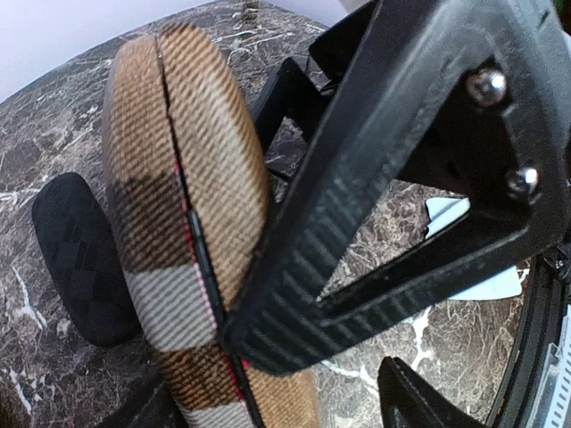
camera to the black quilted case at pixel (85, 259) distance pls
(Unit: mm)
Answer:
184
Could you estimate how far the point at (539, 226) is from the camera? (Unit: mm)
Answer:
49
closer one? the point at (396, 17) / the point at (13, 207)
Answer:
point at (396, 17)
